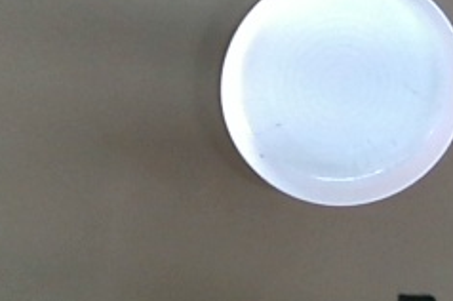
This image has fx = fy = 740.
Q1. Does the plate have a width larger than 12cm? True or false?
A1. True.

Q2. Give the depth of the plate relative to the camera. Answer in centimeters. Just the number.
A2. 56.8

